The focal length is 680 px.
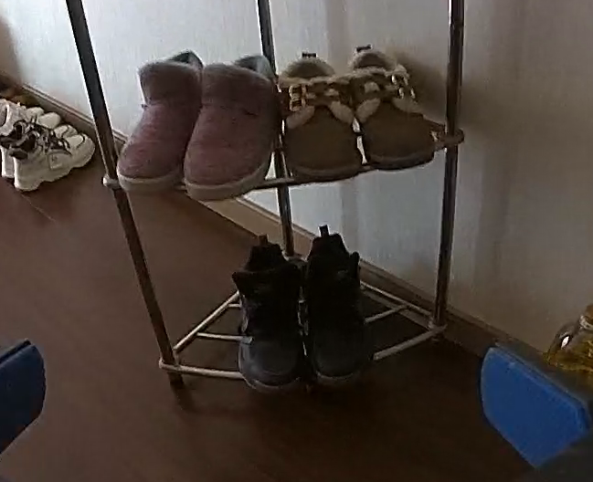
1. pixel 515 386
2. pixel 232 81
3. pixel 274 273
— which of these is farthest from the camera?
pixel 274 273

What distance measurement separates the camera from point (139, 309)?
4.586ft

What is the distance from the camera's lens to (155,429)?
1.153m

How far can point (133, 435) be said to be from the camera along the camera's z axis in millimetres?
1142

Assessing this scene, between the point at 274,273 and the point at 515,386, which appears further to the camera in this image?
the point at 274,273

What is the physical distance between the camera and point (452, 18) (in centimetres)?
85.0

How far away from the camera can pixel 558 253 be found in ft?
3.229

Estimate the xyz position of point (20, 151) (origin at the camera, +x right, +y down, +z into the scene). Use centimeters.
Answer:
(-75.0, -23.7, 171.9)

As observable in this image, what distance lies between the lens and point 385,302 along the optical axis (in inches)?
51.56

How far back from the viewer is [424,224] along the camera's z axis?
1.168 m

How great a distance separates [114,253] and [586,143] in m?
1.087

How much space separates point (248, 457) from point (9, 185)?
1148 millimetres

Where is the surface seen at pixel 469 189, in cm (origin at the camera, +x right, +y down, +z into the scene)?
(27.5, -7.9, 104.9)

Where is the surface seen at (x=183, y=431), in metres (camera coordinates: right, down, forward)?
(-0.196, 0.337, 1.145)

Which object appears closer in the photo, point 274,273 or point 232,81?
point 232,81

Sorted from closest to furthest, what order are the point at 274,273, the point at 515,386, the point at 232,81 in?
1. the point at 515,386
2. the point at 232,81
3. the point at 274,273

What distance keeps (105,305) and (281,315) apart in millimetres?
468

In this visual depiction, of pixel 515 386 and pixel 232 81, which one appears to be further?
pixel 232 81

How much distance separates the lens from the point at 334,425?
1.139 metres

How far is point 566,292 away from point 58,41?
60.27 inches

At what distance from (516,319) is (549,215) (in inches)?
9.12

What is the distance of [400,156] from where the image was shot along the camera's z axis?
89.8 centimetres

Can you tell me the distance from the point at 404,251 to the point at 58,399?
0.709 metres
